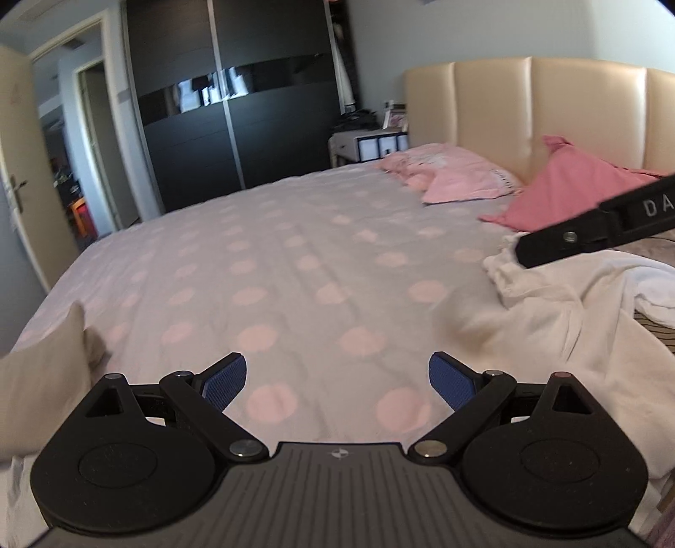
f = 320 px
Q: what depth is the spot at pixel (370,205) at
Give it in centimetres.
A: 101.2 cm
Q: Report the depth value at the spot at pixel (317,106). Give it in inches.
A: 83.0 in
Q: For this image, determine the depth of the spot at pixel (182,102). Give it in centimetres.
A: 178.5 cm
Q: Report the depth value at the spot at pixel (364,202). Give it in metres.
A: 1.051 m
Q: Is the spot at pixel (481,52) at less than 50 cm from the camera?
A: no
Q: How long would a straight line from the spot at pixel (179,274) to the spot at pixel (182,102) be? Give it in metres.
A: 1.765 m
